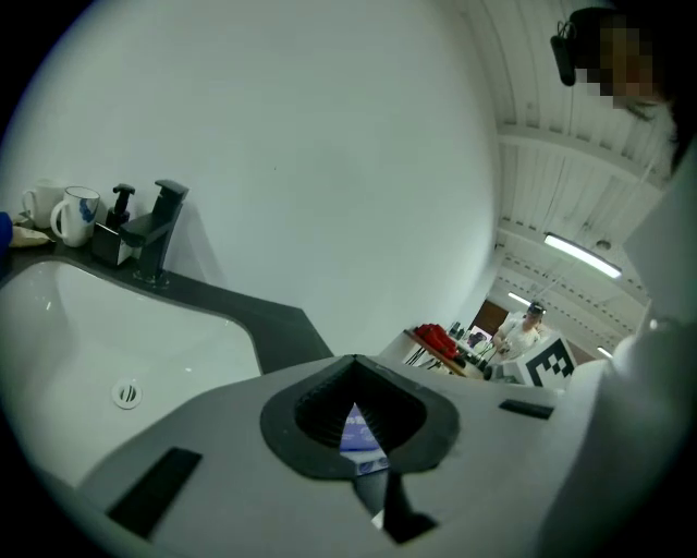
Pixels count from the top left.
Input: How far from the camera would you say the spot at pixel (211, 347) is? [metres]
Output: around 0.240 m
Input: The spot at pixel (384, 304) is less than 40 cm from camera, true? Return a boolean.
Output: false
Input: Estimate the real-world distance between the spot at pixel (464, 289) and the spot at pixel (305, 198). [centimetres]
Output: around 245.5 cm
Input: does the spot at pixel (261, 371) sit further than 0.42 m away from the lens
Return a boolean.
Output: false
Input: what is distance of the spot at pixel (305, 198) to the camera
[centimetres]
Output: around 37.6 cm
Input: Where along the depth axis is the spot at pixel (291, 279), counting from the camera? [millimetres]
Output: around 449 mm
